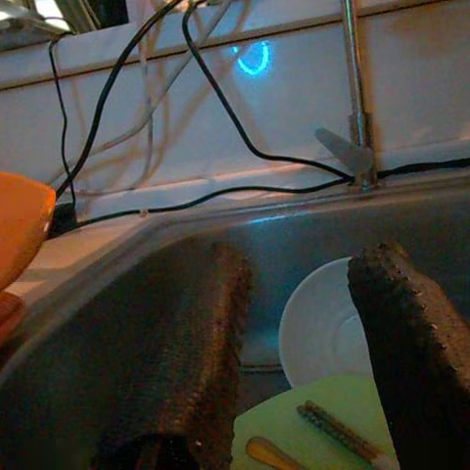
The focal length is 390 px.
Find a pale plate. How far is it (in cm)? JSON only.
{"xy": [321, 333], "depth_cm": 42.5}
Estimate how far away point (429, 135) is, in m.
0.510
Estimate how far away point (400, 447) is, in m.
0.073
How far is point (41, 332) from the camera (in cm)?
24.8
